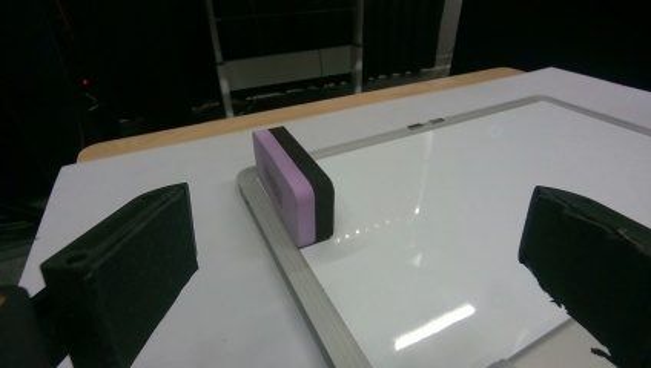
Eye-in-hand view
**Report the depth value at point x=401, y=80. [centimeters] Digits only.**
251.3

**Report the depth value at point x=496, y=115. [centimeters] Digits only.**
42.8

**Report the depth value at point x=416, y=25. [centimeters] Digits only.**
238.4

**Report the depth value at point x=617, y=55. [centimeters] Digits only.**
81.2

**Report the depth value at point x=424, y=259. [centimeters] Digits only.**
23.1

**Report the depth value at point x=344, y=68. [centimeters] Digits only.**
200.1

